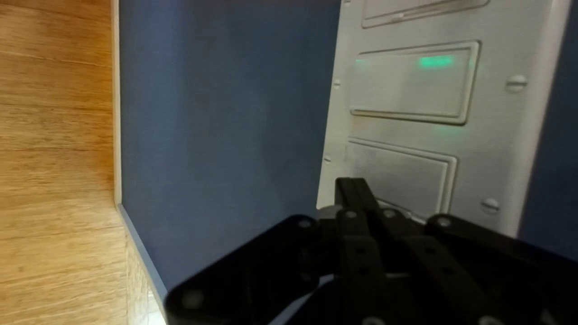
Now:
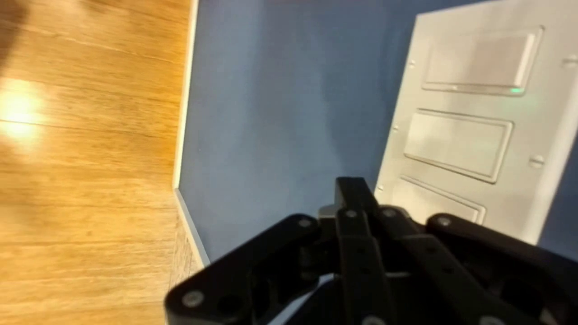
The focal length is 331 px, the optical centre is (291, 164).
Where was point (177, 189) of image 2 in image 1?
[120, 205]
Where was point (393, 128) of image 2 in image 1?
[335, 84]
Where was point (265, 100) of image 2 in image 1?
[195, 87]
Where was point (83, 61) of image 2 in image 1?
out of view
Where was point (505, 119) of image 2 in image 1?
[468, 38]
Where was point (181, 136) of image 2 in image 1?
[118, 146]
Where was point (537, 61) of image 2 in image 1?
out of view
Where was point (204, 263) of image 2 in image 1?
[154, 283]
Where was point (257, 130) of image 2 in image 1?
[190, 122]
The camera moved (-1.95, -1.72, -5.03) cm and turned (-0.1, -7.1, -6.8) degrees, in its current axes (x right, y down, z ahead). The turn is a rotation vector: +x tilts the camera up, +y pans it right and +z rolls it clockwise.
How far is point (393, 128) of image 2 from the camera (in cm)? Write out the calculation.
In image 1: (335, 84)
Lens distortion: small
Without the rotation = (335, 84) rotated by (0.1, 7.1, 6.8) degrees = (387, 90)
Disparity in y = 90 - 128 = -38 px
Pixels from centre = 90 - 164 = -74 px
Depth = (focal length × move down - pixels from centre × move ahead) / disparity = (331 × (-1.72) - (-74) × (-5.03)) / (-38) = (-569.32 - 372.22) / (-38) = -941.54 / (-38) = 24.8 cm
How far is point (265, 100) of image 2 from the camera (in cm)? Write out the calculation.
In image 1: (195, 87)
Lens distortion: small
Without the rotation = (195, 87) rotated by (0.1, 7.1, 6.8) degrees = (247, 80)
Disparity in y = 80 - 100 = -20 px
Pixels from centre = 80 - 164 = -84 px
Depth = (focal length × move down - pixels from centre × move ahead) / disparity = (331 × (-1.72) - (-84) × (-5.03)) / (-20) = (-569.32 - 422.52) / (-20) = -991.84 / (-20) = 49.6 cm
